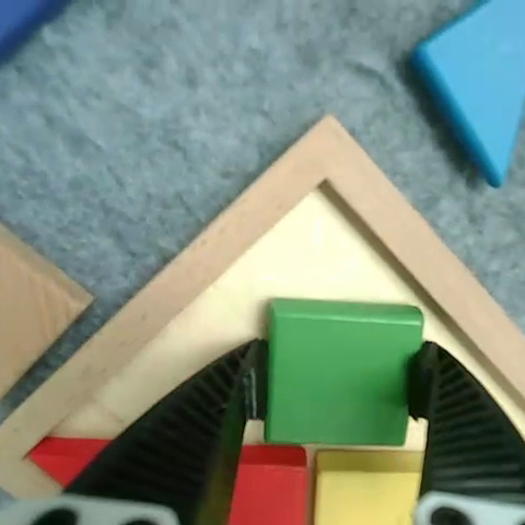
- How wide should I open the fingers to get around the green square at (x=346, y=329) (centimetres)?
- I'd say 3.3 centimetres.
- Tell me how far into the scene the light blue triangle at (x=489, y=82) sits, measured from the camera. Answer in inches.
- Approximately 3.9 inches.
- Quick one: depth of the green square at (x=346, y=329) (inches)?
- About 4.4 inches.
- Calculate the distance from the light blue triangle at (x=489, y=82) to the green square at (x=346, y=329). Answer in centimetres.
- My estimate is 5.9 centimetres.
